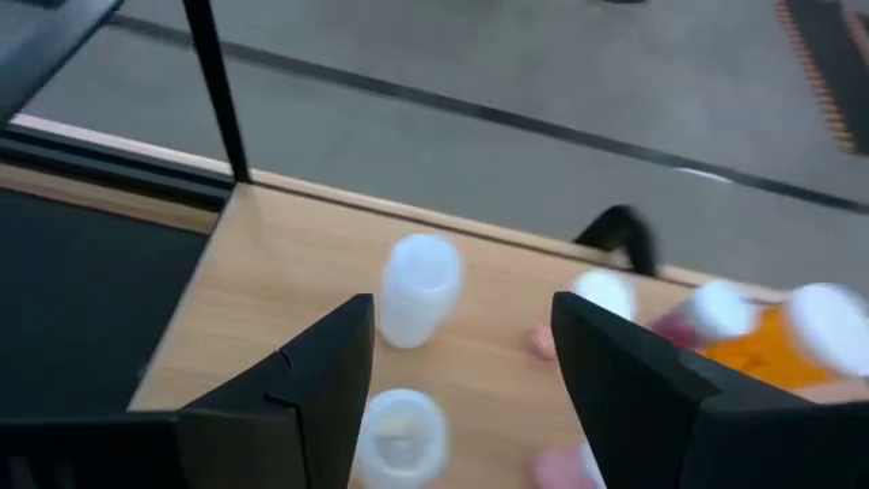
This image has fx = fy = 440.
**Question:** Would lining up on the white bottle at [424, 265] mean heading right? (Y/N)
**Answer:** N

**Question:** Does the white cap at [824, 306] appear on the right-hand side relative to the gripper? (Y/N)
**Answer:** Y

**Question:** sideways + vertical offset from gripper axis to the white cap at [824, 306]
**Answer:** 17.3cm to the right, 4.4cm down

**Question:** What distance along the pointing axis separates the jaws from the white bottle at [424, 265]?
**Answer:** about 7.0cm

